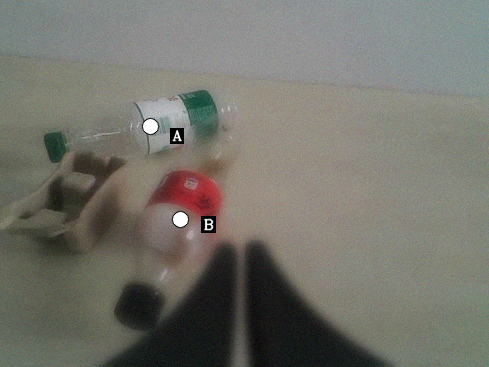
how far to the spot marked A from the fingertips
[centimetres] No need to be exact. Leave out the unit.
33
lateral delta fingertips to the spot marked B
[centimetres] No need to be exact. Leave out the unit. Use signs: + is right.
-5
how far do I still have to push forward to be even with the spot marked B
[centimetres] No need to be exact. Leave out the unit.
16
